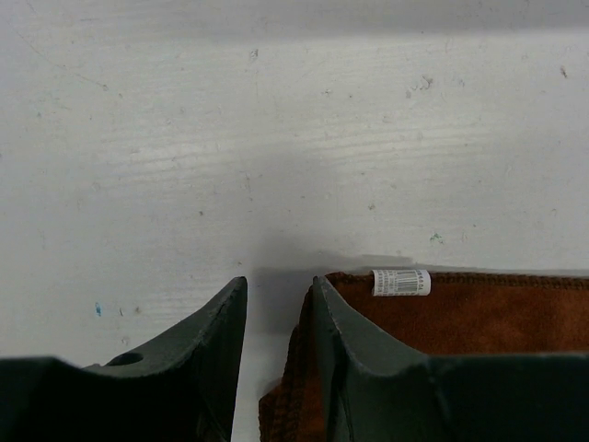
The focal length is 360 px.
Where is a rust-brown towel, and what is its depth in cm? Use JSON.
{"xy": [473, 312], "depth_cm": 15.6}
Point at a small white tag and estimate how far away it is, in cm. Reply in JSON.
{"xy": [391, 283], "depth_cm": 15.9}
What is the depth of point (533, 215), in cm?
16.1
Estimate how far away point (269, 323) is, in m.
0.165
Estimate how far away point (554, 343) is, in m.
0.158
